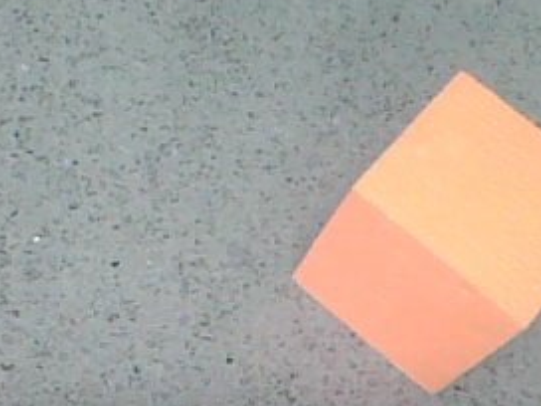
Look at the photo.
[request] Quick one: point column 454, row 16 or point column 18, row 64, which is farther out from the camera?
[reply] Point column 454, row 16
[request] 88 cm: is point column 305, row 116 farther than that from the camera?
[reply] No
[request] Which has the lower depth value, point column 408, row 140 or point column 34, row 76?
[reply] Point column 408, row 140
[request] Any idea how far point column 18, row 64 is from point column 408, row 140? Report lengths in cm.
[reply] 14.0 cm
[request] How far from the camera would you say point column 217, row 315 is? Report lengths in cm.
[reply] 31.7 cm
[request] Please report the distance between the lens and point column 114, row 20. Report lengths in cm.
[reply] 36.2 cm
